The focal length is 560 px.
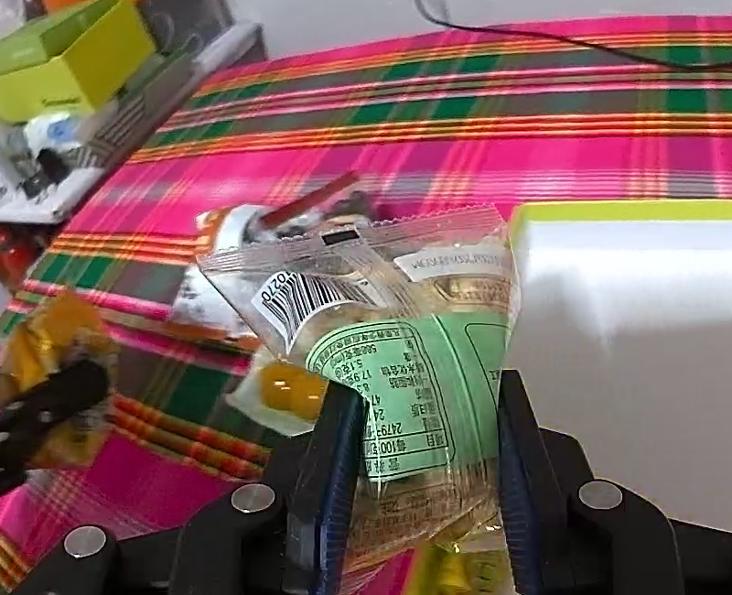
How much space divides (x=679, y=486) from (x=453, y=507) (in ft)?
0.45

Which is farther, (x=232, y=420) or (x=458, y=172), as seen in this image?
(x=458, y=172)

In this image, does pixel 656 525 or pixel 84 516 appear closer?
pixel 656 525

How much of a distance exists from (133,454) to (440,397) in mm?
261

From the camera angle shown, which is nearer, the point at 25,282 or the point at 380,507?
the point at 380,507

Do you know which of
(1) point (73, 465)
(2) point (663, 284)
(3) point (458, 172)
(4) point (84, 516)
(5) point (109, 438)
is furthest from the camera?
(3) point (458, 172)

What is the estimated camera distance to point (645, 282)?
253 mm

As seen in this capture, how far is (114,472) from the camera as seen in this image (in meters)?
0.30

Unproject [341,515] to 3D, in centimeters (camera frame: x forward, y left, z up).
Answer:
(8.7, 0.4, -3.6)

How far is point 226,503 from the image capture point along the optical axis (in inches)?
3.17

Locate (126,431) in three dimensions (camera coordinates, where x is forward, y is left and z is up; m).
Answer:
(0.320, 0.148, -0.085)

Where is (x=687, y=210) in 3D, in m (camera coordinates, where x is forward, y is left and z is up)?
(0.239, -0.155, 0.040)

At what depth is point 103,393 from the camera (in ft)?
0.75

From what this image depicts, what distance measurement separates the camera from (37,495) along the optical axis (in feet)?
1.01

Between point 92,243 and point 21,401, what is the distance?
34.0cm

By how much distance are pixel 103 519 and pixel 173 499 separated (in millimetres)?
52

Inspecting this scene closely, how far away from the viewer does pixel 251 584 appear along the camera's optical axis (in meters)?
0.07

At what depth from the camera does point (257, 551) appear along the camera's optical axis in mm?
75

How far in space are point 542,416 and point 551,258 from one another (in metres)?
0.09

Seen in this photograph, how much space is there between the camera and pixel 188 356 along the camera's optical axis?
34.5cm

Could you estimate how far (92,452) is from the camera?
228 millimetres

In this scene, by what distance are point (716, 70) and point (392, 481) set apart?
0.42m

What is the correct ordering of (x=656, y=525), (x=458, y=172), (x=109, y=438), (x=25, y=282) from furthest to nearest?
(x=25, y=282) > (x=458, y=172) > (x=109, y=438) > (x=656, y=525)
